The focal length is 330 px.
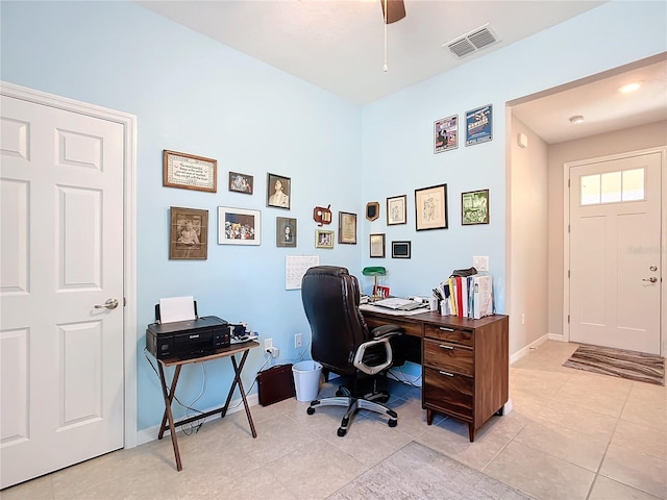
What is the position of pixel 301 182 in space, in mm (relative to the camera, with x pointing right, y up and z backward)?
(-297, 629, -3068)

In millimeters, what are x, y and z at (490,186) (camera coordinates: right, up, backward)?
(1260, 506, -2633)

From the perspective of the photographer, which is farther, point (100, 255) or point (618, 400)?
point (618, 400)

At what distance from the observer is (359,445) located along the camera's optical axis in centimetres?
209

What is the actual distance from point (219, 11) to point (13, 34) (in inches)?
44.7

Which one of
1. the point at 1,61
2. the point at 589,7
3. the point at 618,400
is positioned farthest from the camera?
the point at 618,400

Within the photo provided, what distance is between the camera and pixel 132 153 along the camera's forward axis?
211cm

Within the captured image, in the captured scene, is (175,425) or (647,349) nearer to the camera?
(175,425)

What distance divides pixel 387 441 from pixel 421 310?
967mm

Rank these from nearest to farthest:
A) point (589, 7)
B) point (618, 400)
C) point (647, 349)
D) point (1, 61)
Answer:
point (1, 61), point (589, 7), point (618, 400), point (647, 349)

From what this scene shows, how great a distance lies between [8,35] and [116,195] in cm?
92

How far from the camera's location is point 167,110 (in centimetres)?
226

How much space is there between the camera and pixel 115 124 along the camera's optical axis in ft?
6.72

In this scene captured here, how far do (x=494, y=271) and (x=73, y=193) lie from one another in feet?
9.57

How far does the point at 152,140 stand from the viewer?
7.22 feet

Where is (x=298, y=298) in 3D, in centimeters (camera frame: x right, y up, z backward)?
(-32, -45, -301)

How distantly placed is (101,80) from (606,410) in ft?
13.9

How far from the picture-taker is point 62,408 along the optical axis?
1873mm

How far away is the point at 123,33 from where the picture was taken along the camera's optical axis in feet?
6.82

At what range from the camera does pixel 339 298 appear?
215 centimetres

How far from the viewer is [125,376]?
207 centimetres

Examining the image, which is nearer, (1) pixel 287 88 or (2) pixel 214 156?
(2) pixel 214 156

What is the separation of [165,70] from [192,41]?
0.33 m
